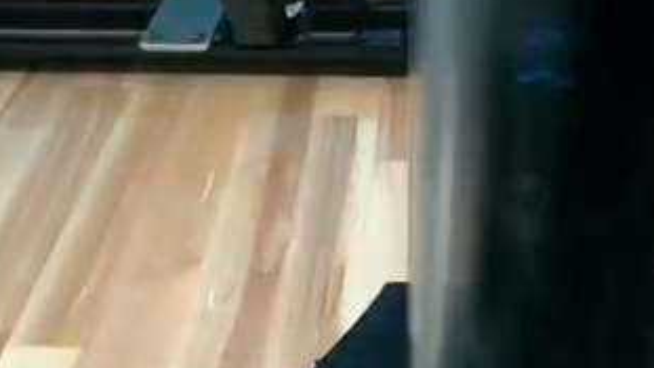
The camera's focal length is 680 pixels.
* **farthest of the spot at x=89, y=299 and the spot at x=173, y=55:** The spot at x=173, y=55.
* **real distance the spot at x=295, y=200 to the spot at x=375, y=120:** 8.2 centimeters.
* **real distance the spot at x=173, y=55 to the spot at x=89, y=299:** 18.8 centimeters.
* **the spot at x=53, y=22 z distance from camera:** 53.1 centimeters.
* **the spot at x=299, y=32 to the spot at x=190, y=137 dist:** 10.6 centimeters.
